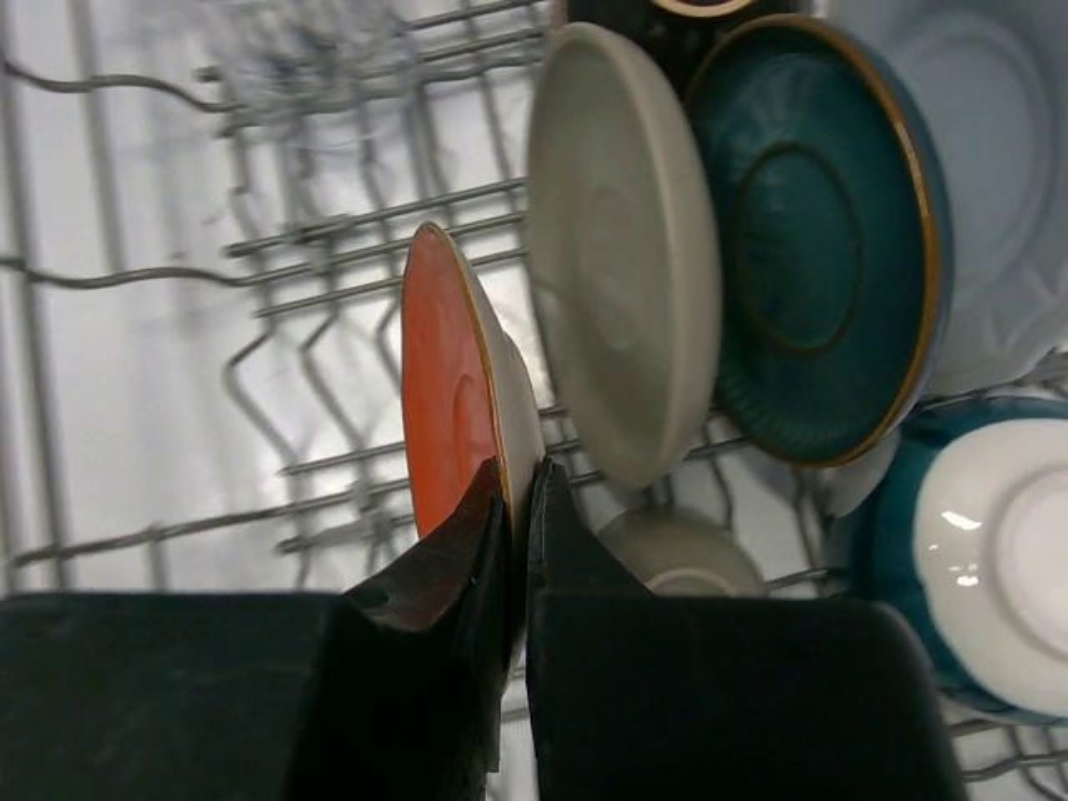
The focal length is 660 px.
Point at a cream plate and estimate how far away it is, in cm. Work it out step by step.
Location: (621, 226)
Endpoints: (609, 31), (638, 486)
Apparent span = sqrt((638 - 609)^2 + (486 - 31)^2) = 456 px
Actual span ≈ 12.7 cm
Distance from the camera = focal length * actual span / apparent span = 660 * 12.7 / 456 = 18.4 cm
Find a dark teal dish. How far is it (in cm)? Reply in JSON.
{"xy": [818, 151], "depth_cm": 18.9}
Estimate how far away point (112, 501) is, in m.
0.28
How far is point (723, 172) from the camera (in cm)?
23.7
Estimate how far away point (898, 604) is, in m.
0.21
